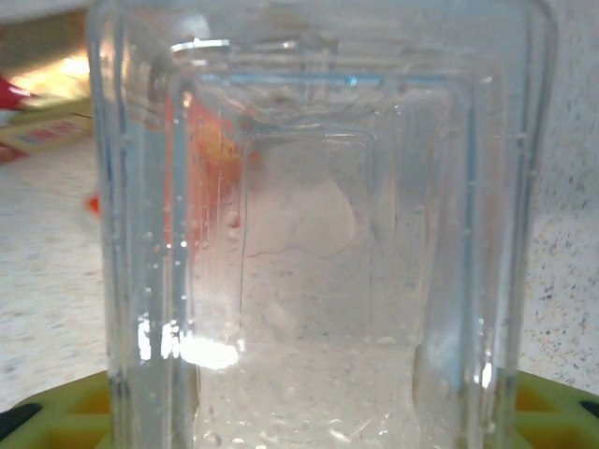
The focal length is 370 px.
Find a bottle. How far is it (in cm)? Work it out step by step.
Pixel: (316, 166)
Edges: (102, 224), (528, 224)
Span in pixels = 528 - 102 = 426 px
Actual span ≈ 27.4 cm
Depth = focal length * actual span / span in pixels = 370 * 27.4 / 426 = 23.8 cm
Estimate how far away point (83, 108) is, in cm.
21.2
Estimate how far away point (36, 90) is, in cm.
19.9
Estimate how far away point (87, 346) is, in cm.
23.4
